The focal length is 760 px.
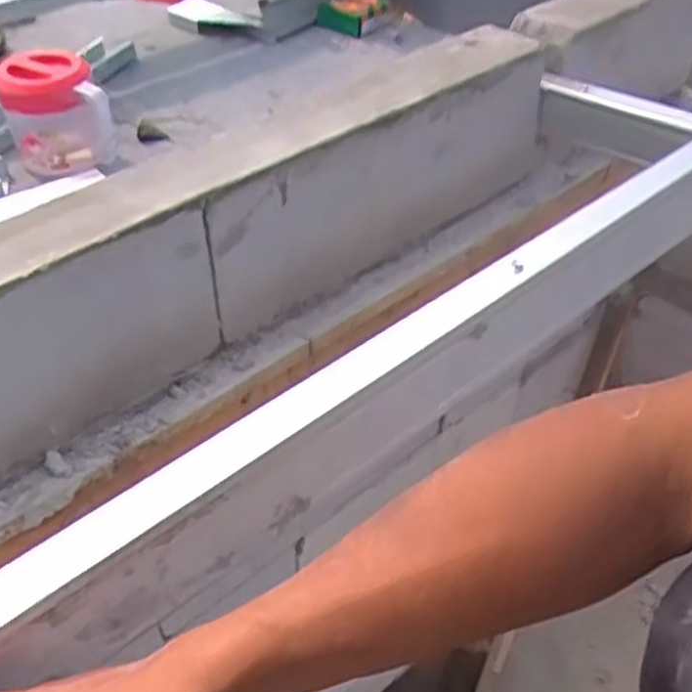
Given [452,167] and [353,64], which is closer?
[452,167]

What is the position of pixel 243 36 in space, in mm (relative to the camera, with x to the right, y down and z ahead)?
(-219, -663, 1647)

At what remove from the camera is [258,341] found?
904 mm

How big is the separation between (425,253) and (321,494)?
0.585m

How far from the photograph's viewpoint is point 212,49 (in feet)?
5.450

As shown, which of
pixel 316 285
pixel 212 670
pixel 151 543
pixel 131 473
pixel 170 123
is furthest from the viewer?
pixel 170 123

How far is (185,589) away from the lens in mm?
436

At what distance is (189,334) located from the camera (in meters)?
0.831

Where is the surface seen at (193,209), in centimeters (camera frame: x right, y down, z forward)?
(-15.1, -13.4, 74.9)

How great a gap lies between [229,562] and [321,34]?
133.4 centimetres

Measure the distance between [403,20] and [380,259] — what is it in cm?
95.6

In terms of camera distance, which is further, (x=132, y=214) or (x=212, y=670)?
(x=132, y=214)

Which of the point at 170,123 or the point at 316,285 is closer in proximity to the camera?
the point at 316,285

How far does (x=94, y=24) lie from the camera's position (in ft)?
5.903

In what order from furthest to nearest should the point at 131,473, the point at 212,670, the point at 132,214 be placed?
the point at 131,473
the point at 132,214
the point at 212,670

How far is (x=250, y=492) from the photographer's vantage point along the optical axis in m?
0.449

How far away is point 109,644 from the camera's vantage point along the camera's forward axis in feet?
1.345

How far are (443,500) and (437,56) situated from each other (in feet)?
2.522

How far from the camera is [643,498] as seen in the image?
1.062 ft

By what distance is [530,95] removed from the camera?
107.5cm

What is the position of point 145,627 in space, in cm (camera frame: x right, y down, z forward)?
(-11.6, 16.2, 42.8)

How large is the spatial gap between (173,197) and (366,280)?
1.068 feet

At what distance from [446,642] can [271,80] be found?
1333 millimetres
